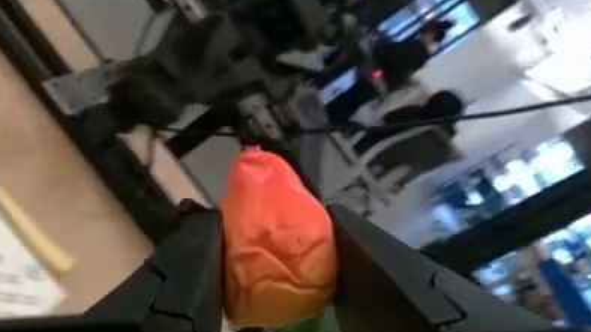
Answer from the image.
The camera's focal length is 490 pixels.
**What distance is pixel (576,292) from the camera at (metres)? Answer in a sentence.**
It's roughly 4.71 m from the lens.

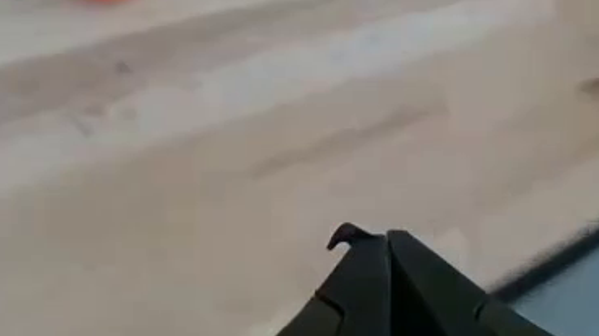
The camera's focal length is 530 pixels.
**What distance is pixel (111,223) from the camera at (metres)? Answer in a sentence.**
It's roughly 0.22 m from the lens.

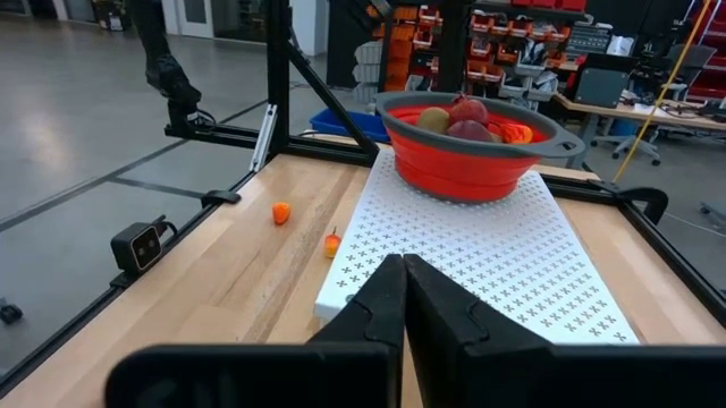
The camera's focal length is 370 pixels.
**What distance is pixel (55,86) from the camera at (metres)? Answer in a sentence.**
It's roughly 4.23 m from the lens.

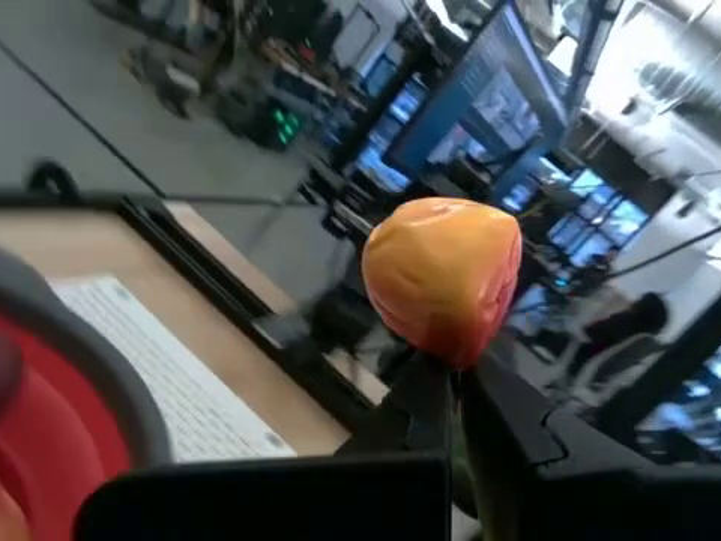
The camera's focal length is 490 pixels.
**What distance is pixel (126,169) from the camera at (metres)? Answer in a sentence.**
It's roughly 3.03 m from the lens.

